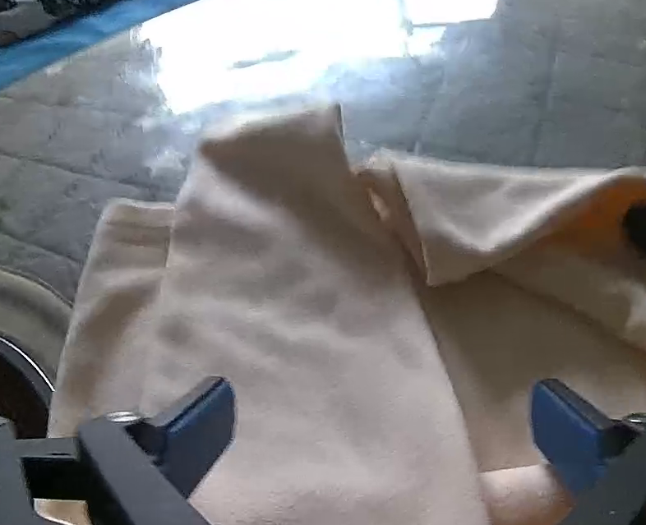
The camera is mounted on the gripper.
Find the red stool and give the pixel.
This photo doesn't show any red stool.
